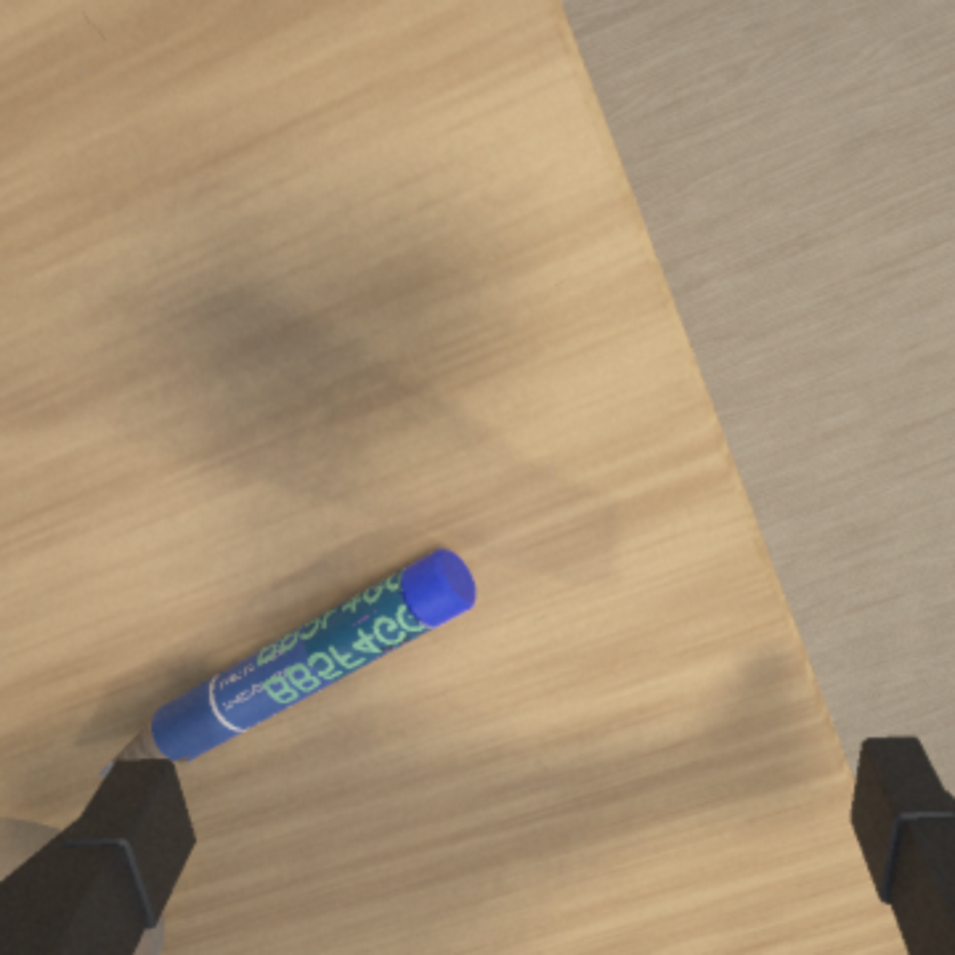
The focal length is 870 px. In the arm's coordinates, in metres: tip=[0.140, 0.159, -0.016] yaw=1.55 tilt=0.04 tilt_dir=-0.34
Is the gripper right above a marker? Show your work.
Marker: pixel (309, 659)
Spot straight below the gripper: (536, 619)
Error right in the image ≈ -0.044 m
Error up in the image ≈ 0.001 m
Image right, in the arm's axes = (cos(yaw), sin(yaw)) = (cos(1.55), sin(1.55)) = (0.021, 1.000)
Image up, in the arm's axes = (-sin(yaw), cos(yaw)) = (-1.000, 0.021)
Move = error right * image right + error up * image up = -0.044 * (0.021, 1.000) + 0.001 * (-1.000, 0.021) = (-0.002, -0.044) m
New position = tip + move = (0.140, 0.159) + (-0.002, -0.044) = (0.138, 0.115) m
Distance to move = sqrt((-0.002)^2 + (-0.044)^2) = 0.044 m
Lined up (within 0.02 m)? 0.044 >= 0.02, so no
